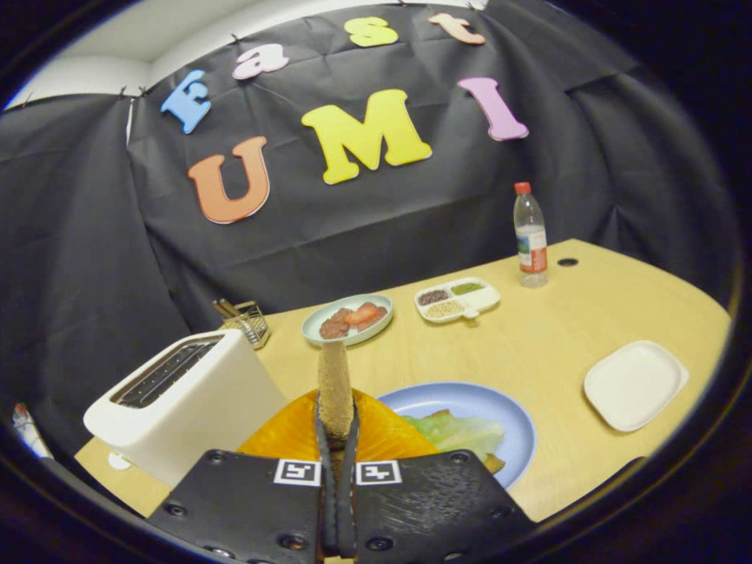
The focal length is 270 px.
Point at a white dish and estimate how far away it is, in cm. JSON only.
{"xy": [349, 303], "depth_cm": 64.0}
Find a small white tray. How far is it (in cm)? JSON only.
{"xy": [481, 299], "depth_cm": 47.1}
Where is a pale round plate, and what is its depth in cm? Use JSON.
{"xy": [469, 400], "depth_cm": 23.3}
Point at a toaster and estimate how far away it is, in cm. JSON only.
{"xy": [198, 398], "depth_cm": 15.9}
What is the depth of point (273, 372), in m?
0.432
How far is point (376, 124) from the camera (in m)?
0.728
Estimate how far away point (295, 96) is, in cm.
72.5
